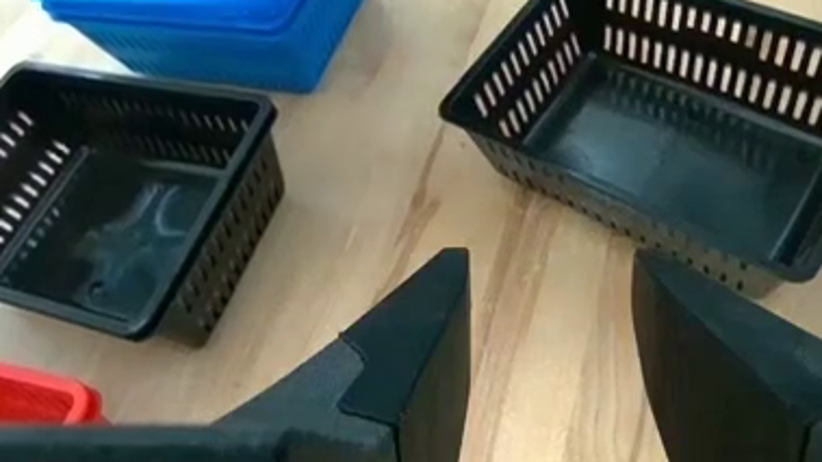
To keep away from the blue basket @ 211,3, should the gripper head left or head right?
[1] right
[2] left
1

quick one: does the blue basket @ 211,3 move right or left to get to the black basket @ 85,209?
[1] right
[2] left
2

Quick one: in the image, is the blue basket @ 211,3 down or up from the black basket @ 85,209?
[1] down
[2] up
2

